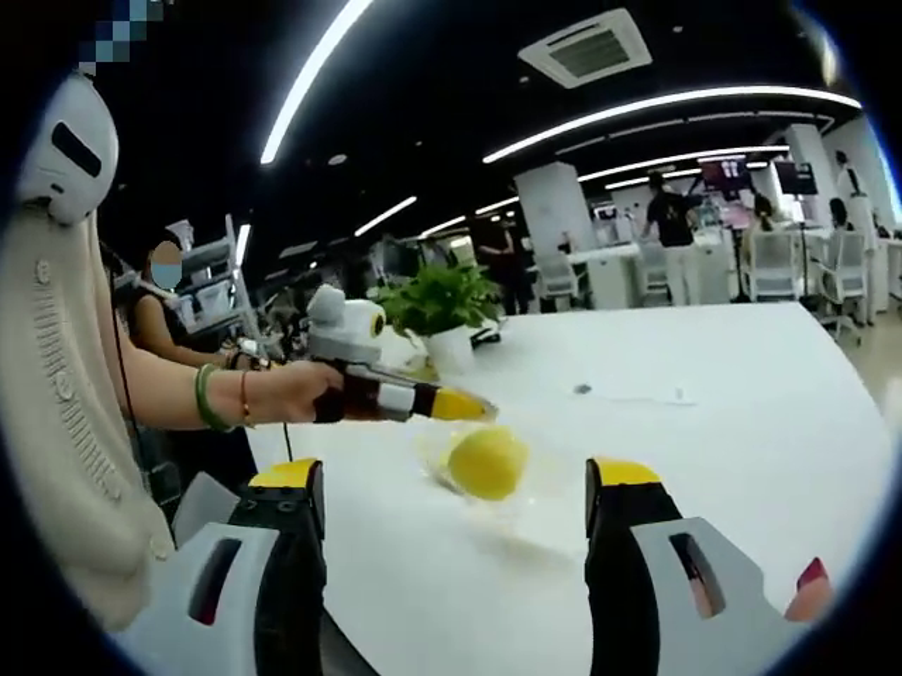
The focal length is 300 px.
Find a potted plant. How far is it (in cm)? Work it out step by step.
Position in the image: (443, 302)
Edges: (419, 335), (478, 271)
Apparent size = √((478 - 419)² + (335 - 271)²) = 87 px
Physical size ≈ 26.1 cm
Distance from the camera = focal length × physical size / apparent size = 300 × 26.1 / 87 = 90.0 cm
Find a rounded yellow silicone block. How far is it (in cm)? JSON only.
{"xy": [486, 464], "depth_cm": 26.3}
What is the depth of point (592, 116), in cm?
272.5
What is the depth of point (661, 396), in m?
0.445
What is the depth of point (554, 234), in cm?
534.0
